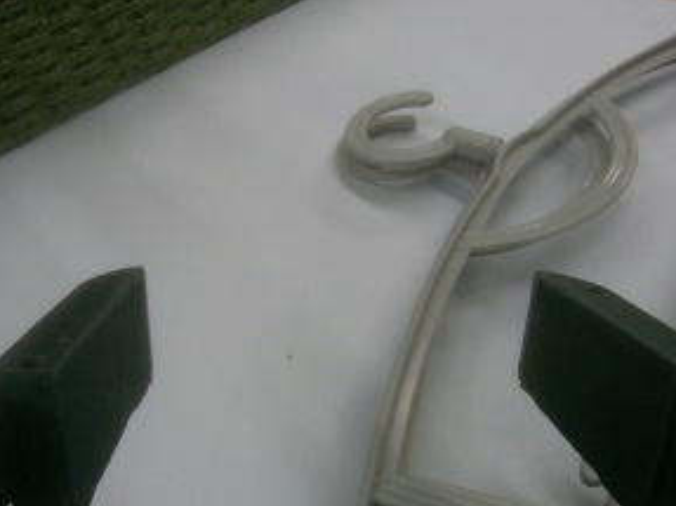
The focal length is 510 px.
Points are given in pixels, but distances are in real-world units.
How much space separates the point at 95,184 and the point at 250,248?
11.8cm

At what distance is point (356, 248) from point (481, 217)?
0.186 ft

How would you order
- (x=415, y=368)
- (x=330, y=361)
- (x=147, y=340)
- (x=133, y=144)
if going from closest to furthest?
1. (x=147, y=340)
2. (x=415, y=368)
3. (x=330, y=361)
4. (x=133, y=144)

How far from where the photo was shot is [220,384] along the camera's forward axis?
0.201 m

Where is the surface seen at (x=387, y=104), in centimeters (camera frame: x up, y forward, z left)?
(8.4, 29.7, -2.7)

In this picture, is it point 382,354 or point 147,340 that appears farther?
point 382,354

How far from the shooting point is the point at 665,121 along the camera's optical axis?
28.5 centimetres

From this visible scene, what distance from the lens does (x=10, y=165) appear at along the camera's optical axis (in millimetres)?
315

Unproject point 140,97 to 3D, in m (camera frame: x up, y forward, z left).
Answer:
(0.112, 0.356, 0.142)

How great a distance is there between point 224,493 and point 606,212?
20.3cm

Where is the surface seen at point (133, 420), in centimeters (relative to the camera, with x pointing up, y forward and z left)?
(-6.6, 19.3, 8.1)

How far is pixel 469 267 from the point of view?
23.1 centimetres

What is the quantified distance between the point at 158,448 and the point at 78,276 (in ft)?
0.354

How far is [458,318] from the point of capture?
0.700ft

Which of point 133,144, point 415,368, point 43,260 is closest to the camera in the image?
point 415,368

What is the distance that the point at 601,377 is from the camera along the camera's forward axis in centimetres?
8.3

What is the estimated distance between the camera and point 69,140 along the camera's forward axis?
0.328 m

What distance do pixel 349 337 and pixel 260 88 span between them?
8.27 inches

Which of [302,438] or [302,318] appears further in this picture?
[302,318]

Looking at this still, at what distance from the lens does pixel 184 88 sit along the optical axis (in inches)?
14.12

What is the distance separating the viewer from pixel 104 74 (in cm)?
34.7

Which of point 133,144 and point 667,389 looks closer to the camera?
point 667,389

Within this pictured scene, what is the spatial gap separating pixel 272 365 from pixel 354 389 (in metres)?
0.035
